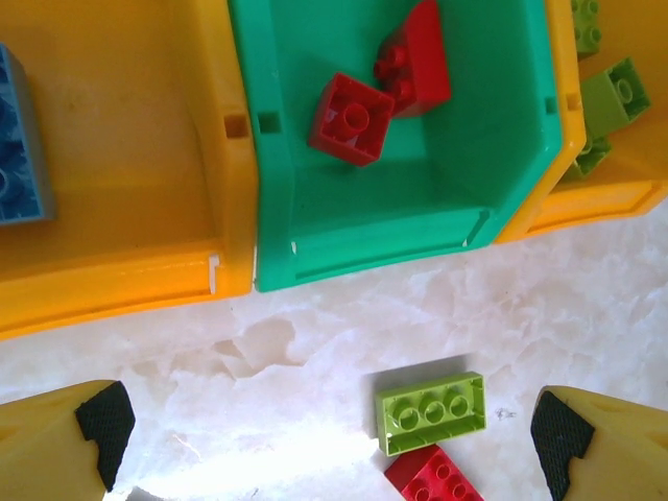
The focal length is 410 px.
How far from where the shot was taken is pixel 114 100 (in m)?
0.178

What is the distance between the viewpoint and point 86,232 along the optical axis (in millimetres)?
175

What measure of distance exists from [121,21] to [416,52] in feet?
0.436

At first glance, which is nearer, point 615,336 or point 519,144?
point 519,144

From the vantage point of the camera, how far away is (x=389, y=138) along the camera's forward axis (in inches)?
8.71

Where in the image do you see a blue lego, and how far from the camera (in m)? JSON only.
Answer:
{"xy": [21, 146], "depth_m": 0.157}

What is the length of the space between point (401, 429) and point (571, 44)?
0.638 ft

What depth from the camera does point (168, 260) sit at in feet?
0.480

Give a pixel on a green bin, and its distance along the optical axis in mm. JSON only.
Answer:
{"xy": [376, 235], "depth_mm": 173}

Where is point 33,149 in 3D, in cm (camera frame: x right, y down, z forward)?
(-11.5, -4.1, 15.9)

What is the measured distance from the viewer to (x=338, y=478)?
0.219 meters

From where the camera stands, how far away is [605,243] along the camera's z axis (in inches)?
11.05

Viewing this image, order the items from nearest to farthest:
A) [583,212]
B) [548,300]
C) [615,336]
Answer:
[583,212] < [548,300] < [615,336]

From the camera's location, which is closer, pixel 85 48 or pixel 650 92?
pixel 85 48

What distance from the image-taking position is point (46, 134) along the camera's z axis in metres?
0.170

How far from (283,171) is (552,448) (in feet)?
0.323

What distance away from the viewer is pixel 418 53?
0.627 ft

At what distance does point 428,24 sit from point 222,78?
0.398 ft

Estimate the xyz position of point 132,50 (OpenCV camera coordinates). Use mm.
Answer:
(-86, -90, 180)

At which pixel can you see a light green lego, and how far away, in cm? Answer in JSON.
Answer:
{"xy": [430, 412], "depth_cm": 23.0}

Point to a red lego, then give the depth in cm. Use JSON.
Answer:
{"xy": [433, 479], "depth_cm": 21.6}
